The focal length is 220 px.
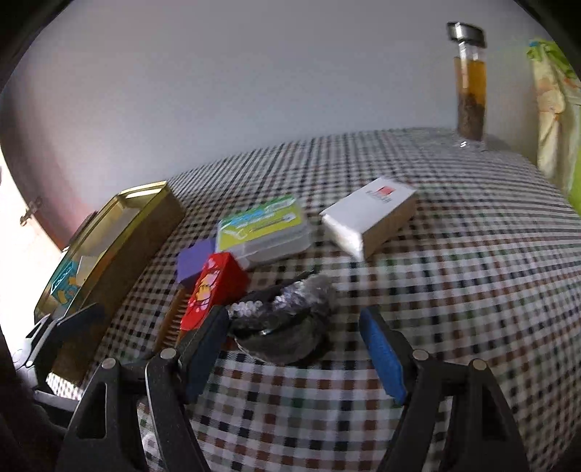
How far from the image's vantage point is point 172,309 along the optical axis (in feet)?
0.514

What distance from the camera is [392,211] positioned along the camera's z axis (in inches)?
6.01

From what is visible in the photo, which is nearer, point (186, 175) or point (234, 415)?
point (234, 415)

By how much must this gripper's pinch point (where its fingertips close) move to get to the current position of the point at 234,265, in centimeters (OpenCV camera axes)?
(-4.3, -2.5, 2.7)

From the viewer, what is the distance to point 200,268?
16.5 centimetres

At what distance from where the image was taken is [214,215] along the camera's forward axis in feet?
0.836

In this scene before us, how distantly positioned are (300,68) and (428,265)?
349 millimetres

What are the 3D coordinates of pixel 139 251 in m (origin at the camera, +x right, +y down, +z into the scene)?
(-0.175, 0.002, 0.211)

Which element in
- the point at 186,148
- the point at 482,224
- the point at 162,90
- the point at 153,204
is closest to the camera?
the point at 482,224

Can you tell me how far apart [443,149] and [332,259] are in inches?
10.41

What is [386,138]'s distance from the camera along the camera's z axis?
30.6cm

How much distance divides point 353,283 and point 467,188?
0.182 metres

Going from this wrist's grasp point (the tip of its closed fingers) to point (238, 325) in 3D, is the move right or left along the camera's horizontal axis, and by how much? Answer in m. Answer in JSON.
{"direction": "left", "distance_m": 0.029}

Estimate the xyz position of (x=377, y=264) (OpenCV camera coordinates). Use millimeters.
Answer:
(61, 10, 155)

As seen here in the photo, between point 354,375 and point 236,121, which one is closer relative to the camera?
point 354,375

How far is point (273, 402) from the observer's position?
0.106 metres

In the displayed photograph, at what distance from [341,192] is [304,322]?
160mm

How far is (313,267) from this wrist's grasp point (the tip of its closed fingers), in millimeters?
47

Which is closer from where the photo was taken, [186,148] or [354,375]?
[354,375]

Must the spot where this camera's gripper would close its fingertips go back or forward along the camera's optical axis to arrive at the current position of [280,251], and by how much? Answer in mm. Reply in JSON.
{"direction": "forward", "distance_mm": 37}

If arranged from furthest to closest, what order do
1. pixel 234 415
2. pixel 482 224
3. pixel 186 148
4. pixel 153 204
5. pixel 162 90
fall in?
pixel 186 148, pixel 162 90, pixel 153 204, pixel 482 224, pixel 234 415

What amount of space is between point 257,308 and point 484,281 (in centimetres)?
15.7

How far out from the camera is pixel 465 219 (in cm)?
16.0

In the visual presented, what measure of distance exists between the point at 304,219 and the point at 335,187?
90mm

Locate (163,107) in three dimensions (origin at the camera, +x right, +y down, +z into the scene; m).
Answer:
(-0.263, -0.287, 0.326)

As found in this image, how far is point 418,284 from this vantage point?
134 millimetres

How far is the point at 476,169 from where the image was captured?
0.208m
